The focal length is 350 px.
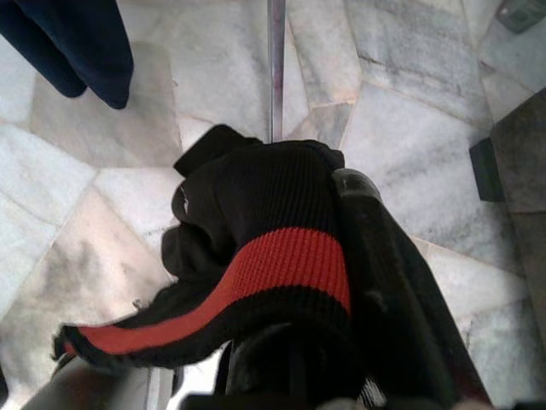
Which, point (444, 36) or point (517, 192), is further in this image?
point (444, 36)

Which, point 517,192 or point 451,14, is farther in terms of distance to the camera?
point 451,14

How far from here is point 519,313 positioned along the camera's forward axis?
0.727 m

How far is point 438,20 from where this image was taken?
0.778 meters

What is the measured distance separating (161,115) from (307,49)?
330mm

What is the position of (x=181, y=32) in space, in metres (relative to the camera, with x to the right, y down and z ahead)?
(-0.185, -0.337, 0.688)

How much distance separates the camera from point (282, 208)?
0.066 m

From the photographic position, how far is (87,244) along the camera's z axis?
62.9cm

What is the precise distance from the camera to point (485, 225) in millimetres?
737

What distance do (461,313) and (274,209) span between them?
783mm

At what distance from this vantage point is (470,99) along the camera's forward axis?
76.9 centimetres

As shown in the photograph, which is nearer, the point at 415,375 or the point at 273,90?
the point at 415,375

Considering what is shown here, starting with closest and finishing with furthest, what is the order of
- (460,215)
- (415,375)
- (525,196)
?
(415,375) < (525,196) < (460,215)

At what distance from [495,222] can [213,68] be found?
675mm

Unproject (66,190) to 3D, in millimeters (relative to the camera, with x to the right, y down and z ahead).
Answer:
(-381, -20, 634)

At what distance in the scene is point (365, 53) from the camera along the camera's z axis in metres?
0.742

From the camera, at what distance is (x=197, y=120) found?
0.677m

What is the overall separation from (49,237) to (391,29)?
80.8 centimetres

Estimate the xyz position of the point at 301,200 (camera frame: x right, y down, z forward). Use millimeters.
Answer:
(5, 0, 67)

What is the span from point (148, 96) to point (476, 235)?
0.729 m

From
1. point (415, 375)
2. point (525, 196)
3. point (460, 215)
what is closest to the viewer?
point (415, 375)

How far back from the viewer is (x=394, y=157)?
727 millimetres

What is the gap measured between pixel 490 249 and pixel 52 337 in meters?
0.870
